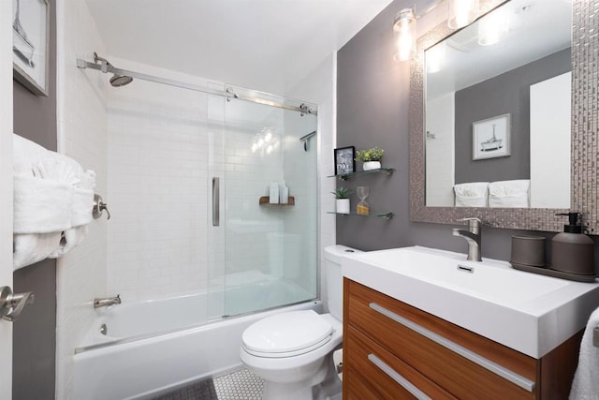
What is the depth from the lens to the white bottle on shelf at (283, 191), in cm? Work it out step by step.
Opposite edges: (283, 181), (284, 204)
Actual size across the line of sight ≈ 21.5 cm
Size in the image = √((284 − 283)² + (204 − 181)²) = 23 px
Focal length ≈ 240 px
Distance = focal length × actual size ÷ size in the image = 240 × 21.5 ÷ 23 = 224.3 cm
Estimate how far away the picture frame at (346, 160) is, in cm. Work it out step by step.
Opposite edges: (344, 146), (344, 174)
Actual size across the line of sight ≈ 21.2 cm
Size in the image = 174 − 146 = 28 px
Distance = focal length × actual size ÷ size in the image = 240 × 21.2 ÷ 28 = 181.7 cm
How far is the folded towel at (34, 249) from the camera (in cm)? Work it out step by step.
Opposite edges: (13, 246), (59, 246)
Actual size across the line of sight ≈ 12.7 cm
Size in the image = 59 − 13 = 46 px
Distance = focal length × actual size ÷ size in the image = 240 × 12.7 ÷ 46 = 66.3 cm
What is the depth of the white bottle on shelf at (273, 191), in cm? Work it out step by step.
Opposite edges: (274, 182), (274, 204)
Actual size across the line of sight ≈ 20.2 cm
Size in the image = 204 − 182 = 22 px
Distance = focal length × actual size ÷ size in the image = 240 × 20.2 ÷ 22 = 220.4 cm
